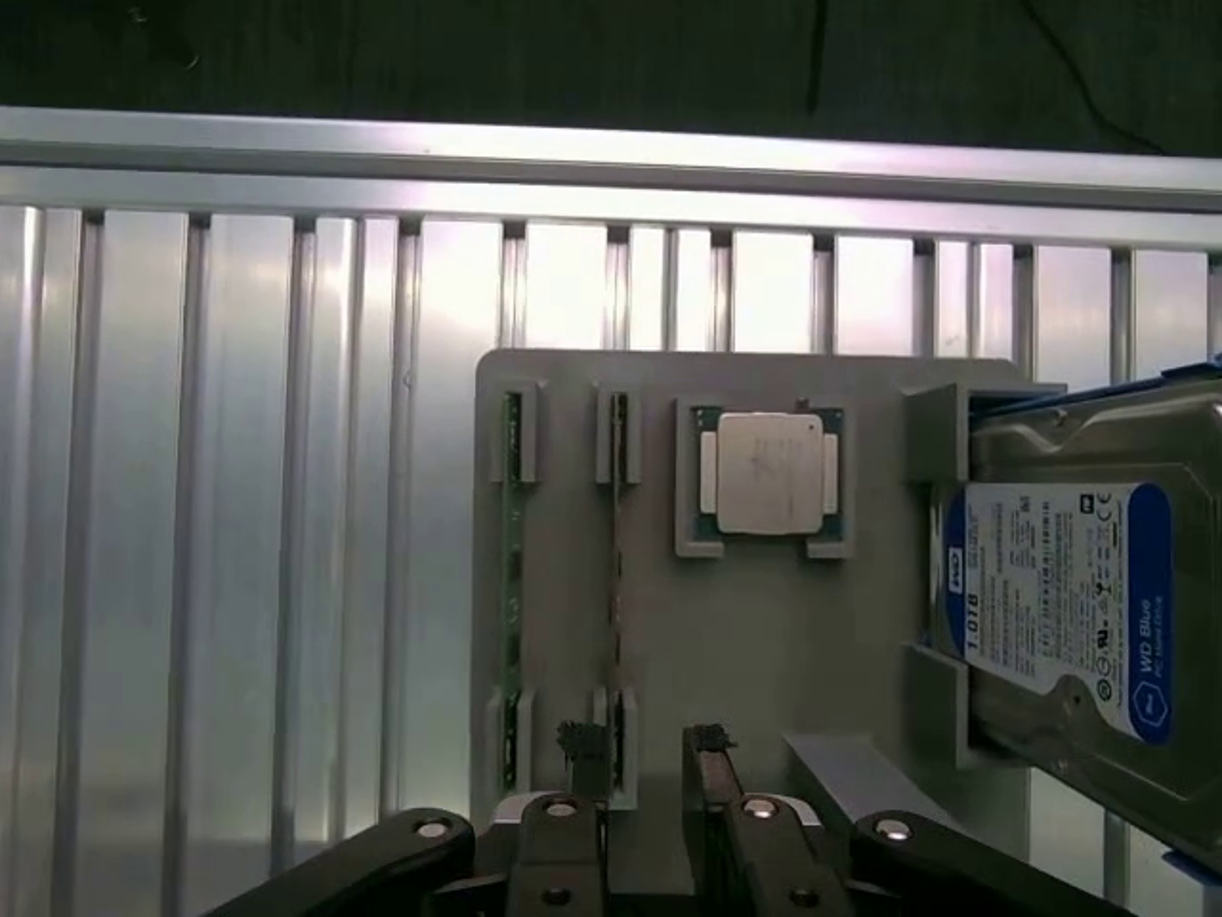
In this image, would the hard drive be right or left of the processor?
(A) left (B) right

(B)

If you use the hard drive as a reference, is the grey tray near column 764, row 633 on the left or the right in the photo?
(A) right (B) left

(B)

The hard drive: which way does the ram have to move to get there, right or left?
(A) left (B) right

(B)

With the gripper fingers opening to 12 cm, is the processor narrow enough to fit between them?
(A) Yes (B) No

(A)

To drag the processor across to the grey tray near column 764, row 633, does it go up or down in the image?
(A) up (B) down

(B)

